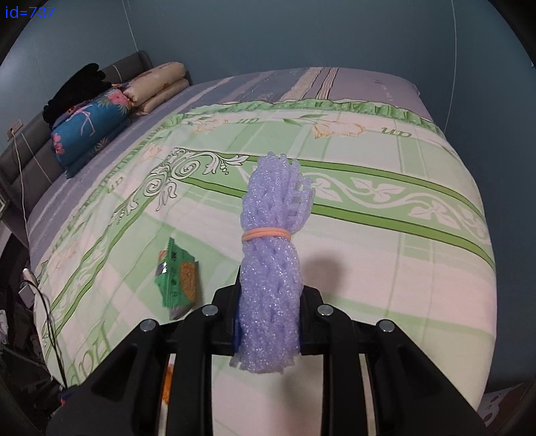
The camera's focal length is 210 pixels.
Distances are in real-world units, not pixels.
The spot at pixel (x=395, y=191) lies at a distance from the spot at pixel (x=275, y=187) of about 0.207 meters.
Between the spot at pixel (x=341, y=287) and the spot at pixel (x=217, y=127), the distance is 0.493 meters.
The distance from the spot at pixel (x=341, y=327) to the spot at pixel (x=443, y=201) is 0.257 meters.
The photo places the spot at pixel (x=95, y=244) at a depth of 0.331 meters.
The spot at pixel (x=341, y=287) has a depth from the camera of 0.189 meters.
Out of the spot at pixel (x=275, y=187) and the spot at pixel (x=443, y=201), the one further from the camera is the spot at pixel (x=443, y=201).
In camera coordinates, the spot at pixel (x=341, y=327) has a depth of 0.067 meters.
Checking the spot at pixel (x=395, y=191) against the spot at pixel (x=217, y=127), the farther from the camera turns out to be the spot at pixel (x=217, y=127).
